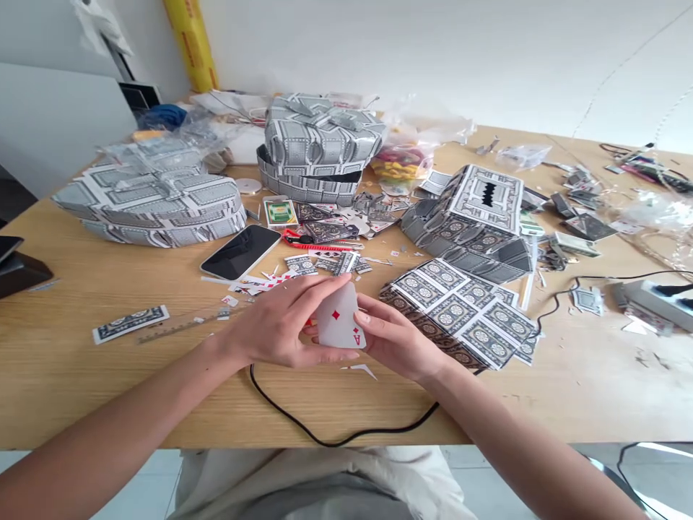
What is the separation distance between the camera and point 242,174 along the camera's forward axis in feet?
1.745

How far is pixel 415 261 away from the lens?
0.457 m

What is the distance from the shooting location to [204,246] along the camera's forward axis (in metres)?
0.384

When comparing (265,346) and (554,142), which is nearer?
(265,346)

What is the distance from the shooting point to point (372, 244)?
18.47 inches

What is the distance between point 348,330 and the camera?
0.244 meters

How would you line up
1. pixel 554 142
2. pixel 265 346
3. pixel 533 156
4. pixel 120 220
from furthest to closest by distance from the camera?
pixel 554 142 > pixel 533 156 > pixel 120 220 > pixel 265 346

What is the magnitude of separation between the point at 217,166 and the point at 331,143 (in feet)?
0.974

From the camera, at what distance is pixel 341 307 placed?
0.813ft

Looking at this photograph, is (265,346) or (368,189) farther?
(368,189)

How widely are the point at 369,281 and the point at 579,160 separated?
116.5 cm

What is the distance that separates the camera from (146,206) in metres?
0.285

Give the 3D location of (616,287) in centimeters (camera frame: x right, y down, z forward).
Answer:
(56.3, 7.7, 53.3)

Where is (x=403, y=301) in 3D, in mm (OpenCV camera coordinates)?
(80, 79, 335)

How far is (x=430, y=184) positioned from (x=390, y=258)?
13.80 inches

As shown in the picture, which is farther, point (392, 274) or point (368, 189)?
point (368, 189)

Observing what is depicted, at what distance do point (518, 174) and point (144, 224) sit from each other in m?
1.028

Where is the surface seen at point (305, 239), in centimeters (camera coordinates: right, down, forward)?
(-7.5, -4.8, 40.6)

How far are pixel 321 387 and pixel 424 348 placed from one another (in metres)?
0.158

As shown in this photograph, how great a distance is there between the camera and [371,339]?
28.0 centimetres

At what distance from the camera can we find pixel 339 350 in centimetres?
23.4

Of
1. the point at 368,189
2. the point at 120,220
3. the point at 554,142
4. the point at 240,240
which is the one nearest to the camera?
the point at 120,220

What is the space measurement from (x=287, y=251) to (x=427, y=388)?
32.2 centimetres
